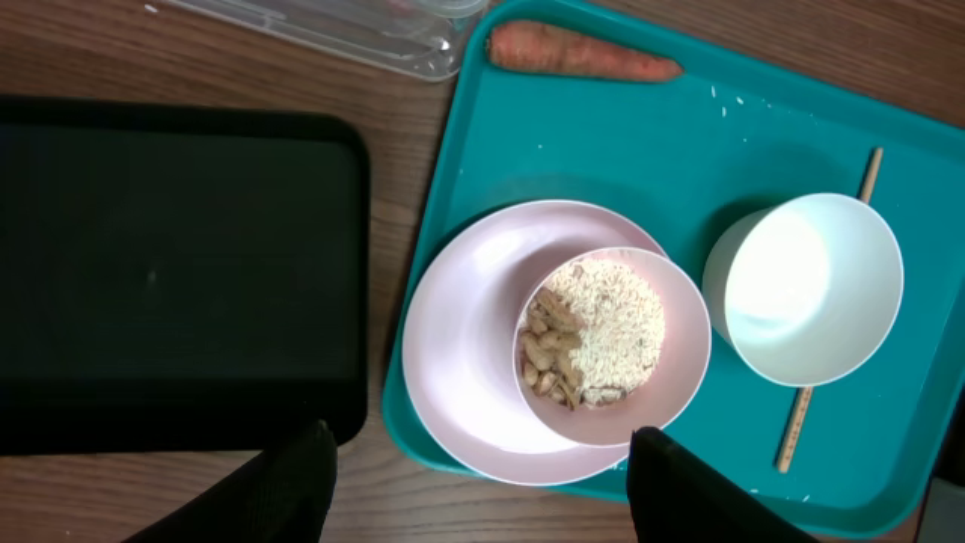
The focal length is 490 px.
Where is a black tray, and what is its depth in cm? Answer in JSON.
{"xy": [186, 210], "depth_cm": 28.7}
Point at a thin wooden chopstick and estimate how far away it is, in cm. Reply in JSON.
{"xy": [792, 435], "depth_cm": 35.8}
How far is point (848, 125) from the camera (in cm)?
33.0
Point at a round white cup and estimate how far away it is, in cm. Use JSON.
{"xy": [802, 272], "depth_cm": 33.6}
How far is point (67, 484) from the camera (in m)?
0.304
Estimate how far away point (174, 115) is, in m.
0.267
